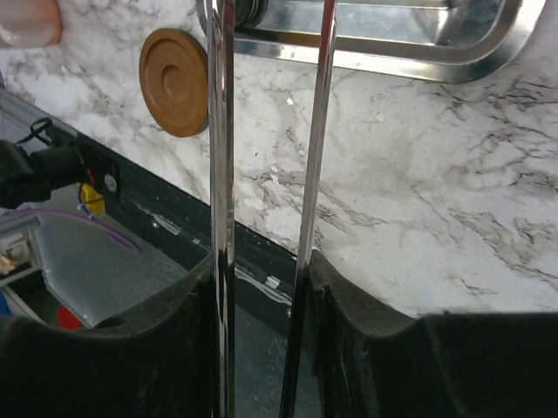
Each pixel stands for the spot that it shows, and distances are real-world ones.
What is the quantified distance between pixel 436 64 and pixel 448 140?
2.05 inches

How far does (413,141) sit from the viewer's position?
253 mm

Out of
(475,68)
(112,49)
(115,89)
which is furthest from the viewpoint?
(115,89)

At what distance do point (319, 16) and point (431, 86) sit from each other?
0.326 feet

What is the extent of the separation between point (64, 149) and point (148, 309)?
0.553 meters

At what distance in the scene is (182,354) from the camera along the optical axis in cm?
7.0

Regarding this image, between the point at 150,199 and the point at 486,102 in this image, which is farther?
the point at 150,199

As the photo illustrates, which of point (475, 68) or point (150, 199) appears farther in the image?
point (150, 199)

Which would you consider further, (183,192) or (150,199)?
(150,199)

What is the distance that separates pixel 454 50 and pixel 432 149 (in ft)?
0.216

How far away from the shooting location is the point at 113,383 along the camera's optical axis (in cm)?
4.8

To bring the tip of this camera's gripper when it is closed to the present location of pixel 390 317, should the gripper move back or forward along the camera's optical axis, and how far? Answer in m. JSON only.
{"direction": "back", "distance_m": 0.077}

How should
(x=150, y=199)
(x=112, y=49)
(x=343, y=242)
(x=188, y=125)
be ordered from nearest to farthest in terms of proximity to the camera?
(x=343, y=242) < (x=188, y=125) < (x=112, y=49) < (x=150, y=199)

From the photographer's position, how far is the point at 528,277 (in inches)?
9.54

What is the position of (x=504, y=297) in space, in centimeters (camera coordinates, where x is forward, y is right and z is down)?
(25.7, 16.9, 6.6)

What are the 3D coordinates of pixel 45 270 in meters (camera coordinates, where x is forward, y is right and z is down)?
(0.924, -0.639, 0.163)

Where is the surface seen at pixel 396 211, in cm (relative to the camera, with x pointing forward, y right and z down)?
(28.1, 9.5, 0.0)

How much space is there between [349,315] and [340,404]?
0.018 metres

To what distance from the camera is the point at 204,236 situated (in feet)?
1.469

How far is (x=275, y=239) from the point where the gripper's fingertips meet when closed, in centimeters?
22.4

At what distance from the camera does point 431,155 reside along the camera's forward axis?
24.9 cm

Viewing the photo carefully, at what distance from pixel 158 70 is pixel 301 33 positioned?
0.176m

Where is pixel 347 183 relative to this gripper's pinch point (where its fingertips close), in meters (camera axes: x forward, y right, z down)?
(0.149, 0.065, -0.042)

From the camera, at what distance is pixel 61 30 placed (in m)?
0.456

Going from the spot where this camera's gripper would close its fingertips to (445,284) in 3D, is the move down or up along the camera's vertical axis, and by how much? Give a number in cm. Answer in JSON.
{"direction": "down", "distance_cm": 4.3}

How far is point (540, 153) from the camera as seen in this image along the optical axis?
0.211 metres

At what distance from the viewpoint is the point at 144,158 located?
460mm
